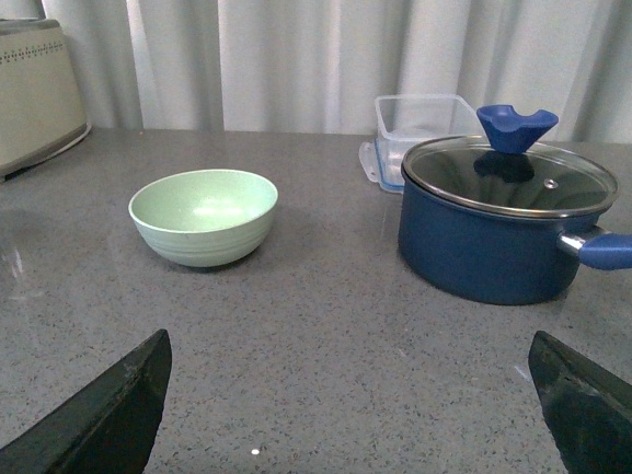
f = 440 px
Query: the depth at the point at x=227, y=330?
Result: 0.326 m
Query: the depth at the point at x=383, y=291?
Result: 0.372 m
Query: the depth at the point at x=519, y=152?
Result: 0.361 m
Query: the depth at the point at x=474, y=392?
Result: 0.279 m
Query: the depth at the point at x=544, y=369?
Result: 0.095 m
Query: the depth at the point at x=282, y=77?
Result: 0.746 m
